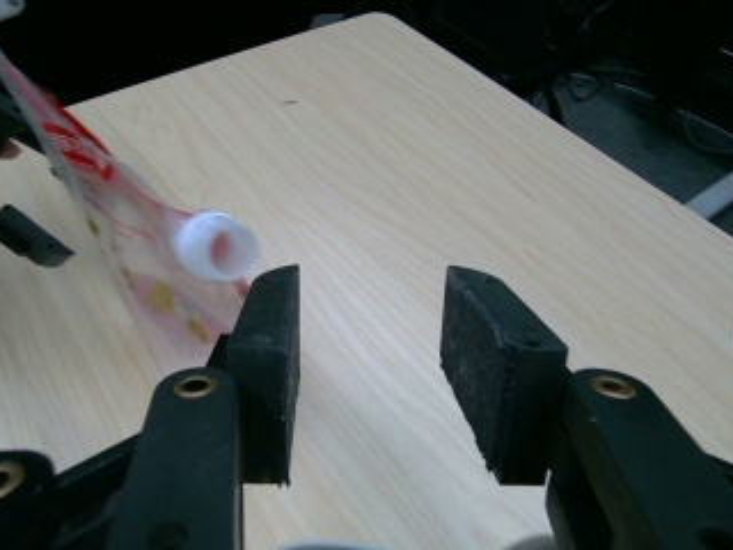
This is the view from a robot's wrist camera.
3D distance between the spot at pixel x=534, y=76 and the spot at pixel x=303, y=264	141.6 centimeters
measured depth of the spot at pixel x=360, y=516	27.9 centimeters
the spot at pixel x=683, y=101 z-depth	159.7 centimeters
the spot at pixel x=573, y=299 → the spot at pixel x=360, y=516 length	22.8 centimeters
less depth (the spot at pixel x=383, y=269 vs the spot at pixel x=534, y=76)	The spot at pixel x=383, y=269
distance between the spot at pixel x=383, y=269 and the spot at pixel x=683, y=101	163.3 centimeters
